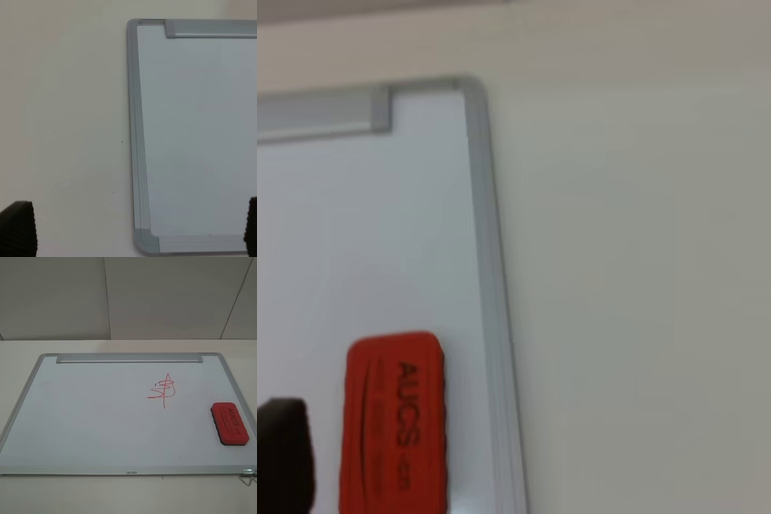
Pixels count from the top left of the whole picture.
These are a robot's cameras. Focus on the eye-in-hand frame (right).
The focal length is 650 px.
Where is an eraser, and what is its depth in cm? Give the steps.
Position in the image: (396, 420)
Edges: (342, 422), (444, 422)
Size in the image = 444 - 342 = 102 px
Physical size ≈ 5.5 cm
Distance = focal length × physical size / size in the image = 650 × 5.5 / 102 = 35.0 cm
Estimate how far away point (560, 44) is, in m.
0.517
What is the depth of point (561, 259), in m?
0.433
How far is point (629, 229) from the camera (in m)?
0.444
